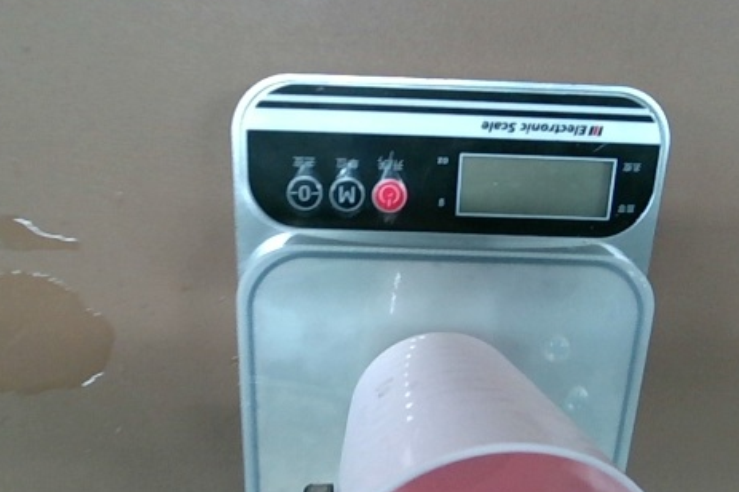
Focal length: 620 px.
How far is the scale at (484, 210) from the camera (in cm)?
21.5
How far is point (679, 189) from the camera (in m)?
0.236
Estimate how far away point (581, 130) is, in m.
0.208
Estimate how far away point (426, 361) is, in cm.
18.5
